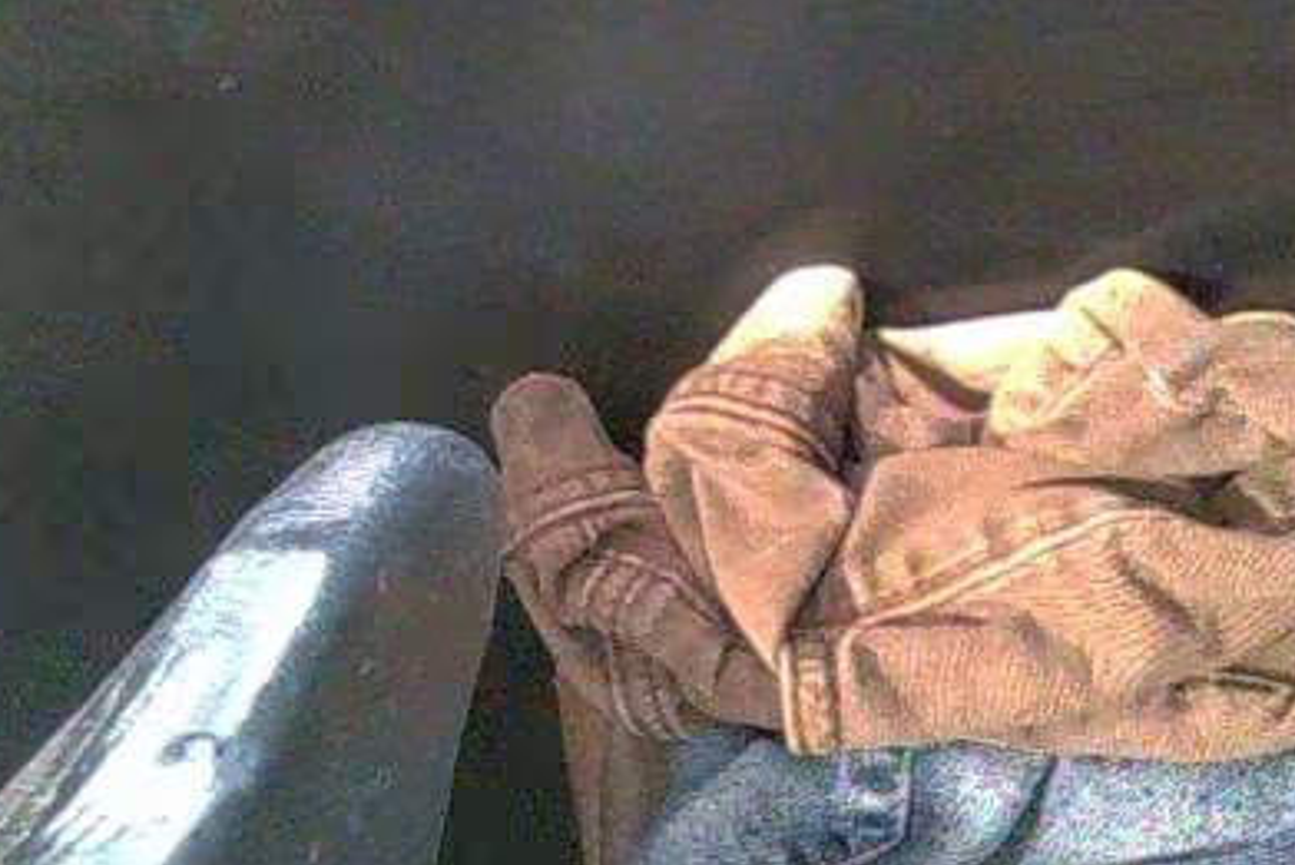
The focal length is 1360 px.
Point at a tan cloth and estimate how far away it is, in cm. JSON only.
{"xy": [1094, 521], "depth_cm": 22.6}
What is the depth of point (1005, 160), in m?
0.226
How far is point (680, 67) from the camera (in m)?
0.225
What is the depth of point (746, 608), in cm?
24.2
